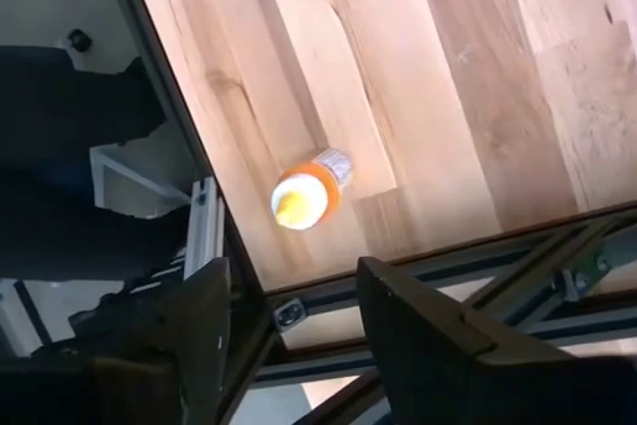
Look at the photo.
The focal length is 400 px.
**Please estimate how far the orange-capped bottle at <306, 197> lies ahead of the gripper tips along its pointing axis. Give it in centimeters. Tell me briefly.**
The gripper's remaining advance to be level with the orange-capped bottle at <306, 197> is 9.3 cm.

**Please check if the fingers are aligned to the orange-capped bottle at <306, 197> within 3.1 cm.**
Yep

